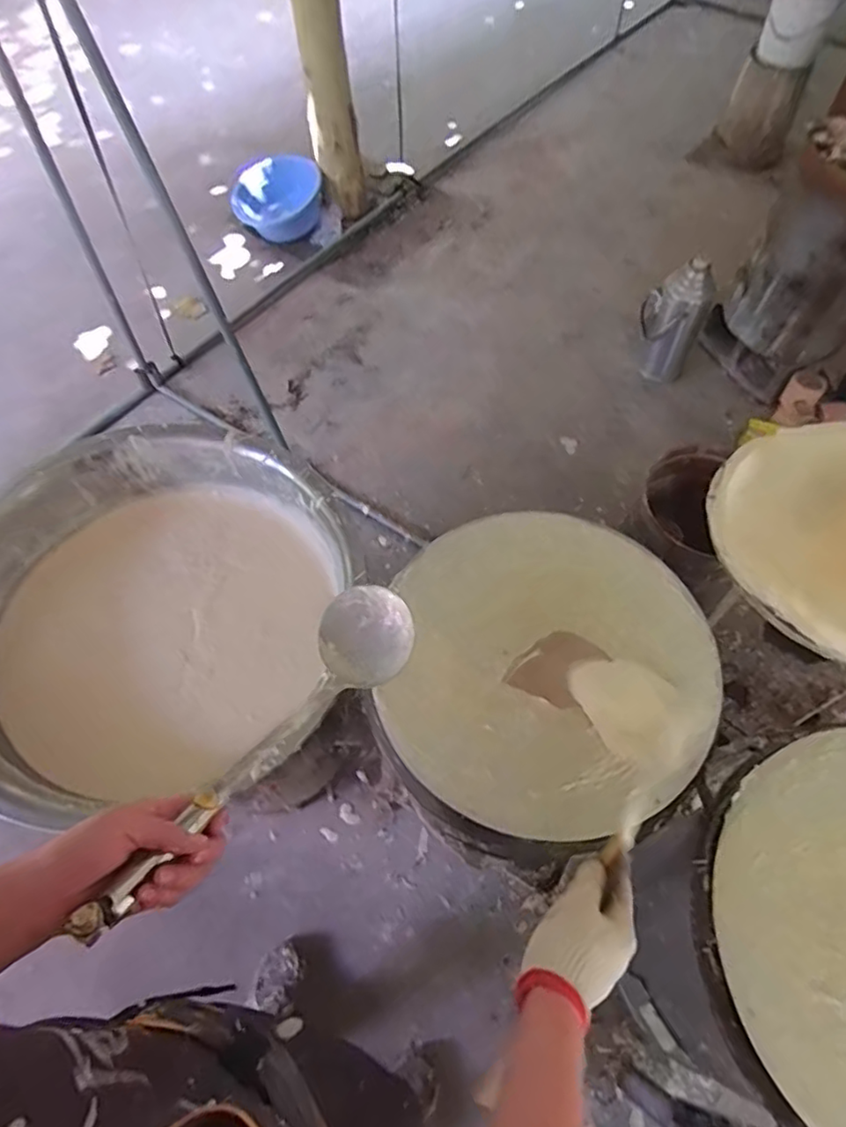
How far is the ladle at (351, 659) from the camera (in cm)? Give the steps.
Opposite edges: (386, 589), (90, 945)
Real size ~ 36.8 cm
Size in pixels = sqrt((386 - 90)**2 + (945 - 589)**2) = 463 px
Focal length ~ 620 px
Distance from the camera = focal length * real size / size in pixels = 620 * 36.8 / 463 = 49.3 cm
